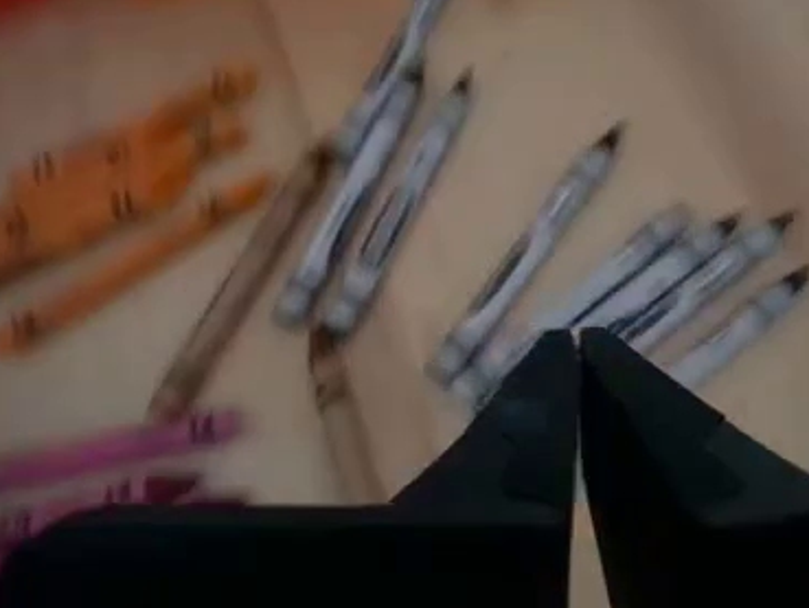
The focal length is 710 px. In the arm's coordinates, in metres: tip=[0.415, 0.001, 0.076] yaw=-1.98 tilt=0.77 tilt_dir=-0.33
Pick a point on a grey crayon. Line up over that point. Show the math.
Grey crayon: pixel (362, 277)
Spot straight below the gripper: (574, 432)
Error right in the picture ≈ -0.059 m
Error up in the picture ≈ 0.043 m
Picture right, in the arm's axes = (cos(yaw), sin(yaw)) = (cos(-1.98), sin(-1.98)) = (-0.398, -0.917)
Picture up, in the arm's axes = (-sin(yaw), cos(yaw)) = (0.917, -0.398)
Move = error right · picture right + error up · picture up = -0.059 · (-0.398, -0.917) + 0.043 · (0.917, -0.398) = (0.063, 0.037) m
New position = tip + move = (0.415, 0.001) + (0.063, 0.037) = (0.478, 0.038) m
Length of the move = √(0.063² + 0.037²) = 0.073 m
Lined up before moving (within 0.02 m)? 0.073 ≥ 0.02, so no
